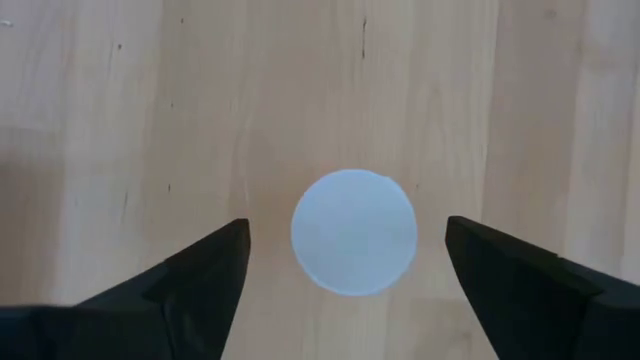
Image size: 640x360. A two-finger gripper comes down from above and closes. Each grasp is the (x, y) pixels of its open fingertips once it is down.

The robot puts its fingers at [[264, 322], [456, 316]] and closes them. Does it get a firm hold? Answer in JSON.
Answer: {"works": false, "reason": "misses"}

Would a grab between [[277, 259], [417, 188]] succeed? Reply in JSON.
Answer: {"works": true}

